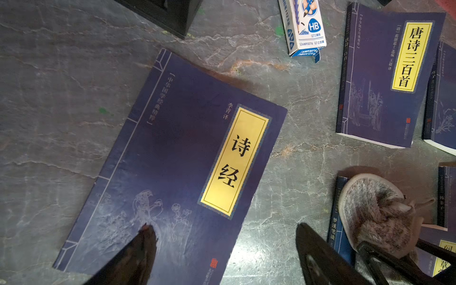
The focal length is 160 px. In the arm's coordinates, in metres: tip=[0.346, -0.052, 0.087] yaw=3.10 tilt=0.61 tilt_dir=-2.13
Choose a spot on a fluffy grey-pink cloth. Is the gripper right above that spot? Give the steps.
Fluffy grey-pink cloth: pixel (374, 209)
Going straight down, the gripper lands at: (207, 204)
Error right in the image ~ 0.230 m
Error up in the image ~ -0.030 m
Image right, in the arm's axes = (cos(yaw), sin(yaw)) = (cos(3.10), sin(3.10)) = (-0.999, 0.042)
Image up, in the arm's axes = (-sin(yaw), cos(yaw)) = (-0.042, -0.999)
Move = error right * image right + error up * image up = 0.230 * (-0.999, 0.042) + (-0.030) * (-0.042, -0.999) = (-0.229, 0.040) m
Target = tip + move = (0.346, -0.052) + (-0.229, 0.040) = (0.117, -0.012) m
Length of the move = sqrt((-0.229)**2 + 0.040**2) = 0.232 m
Lined up (within 0.02 m)? 0.232 >= 0.02, so no
